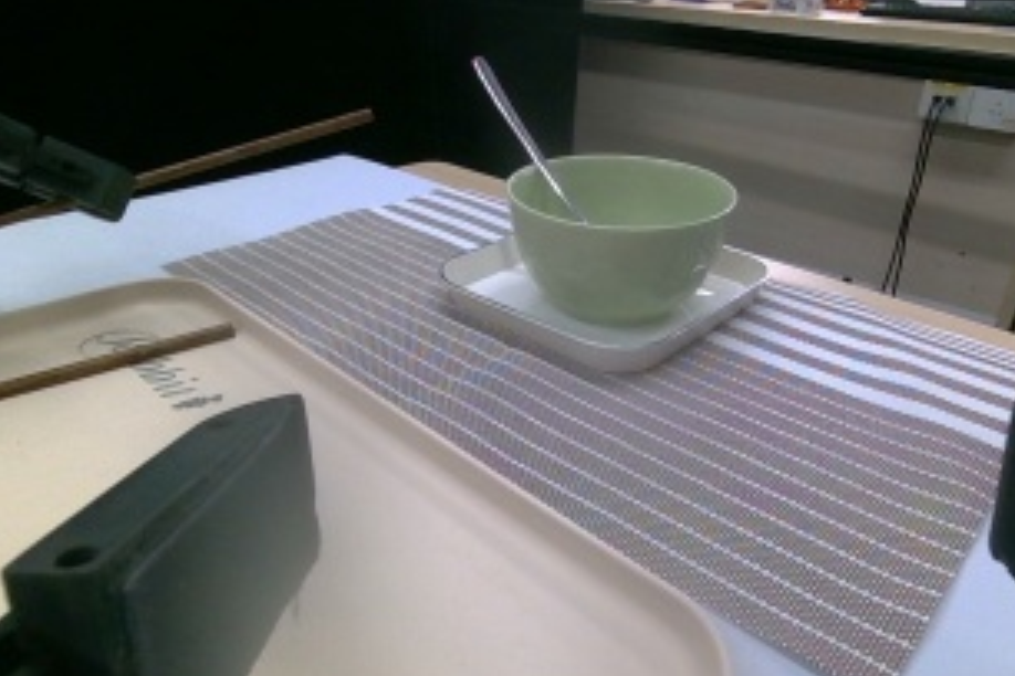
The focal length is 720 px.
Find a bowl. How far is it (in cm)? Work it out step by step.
Location: (618, 266)
Edge pixels: (515, 240), (721, 240)
Size in the image = 721 − 515 = 206 px
True size ≈ 10.1 cm
Depth = focal length × true size / size in the image = 720 × 10.1 / 206 = 35.3 cm
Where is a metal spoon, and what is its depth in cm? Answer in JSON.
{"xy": [525, 137], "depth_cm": 41.3}
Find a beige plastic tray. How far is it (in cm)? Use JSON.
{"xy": [485, 647], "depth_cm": 20.7}
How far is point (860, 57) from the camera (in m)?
1.12
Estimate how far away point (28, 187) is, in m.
0.33
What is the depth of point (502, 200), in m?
0.57
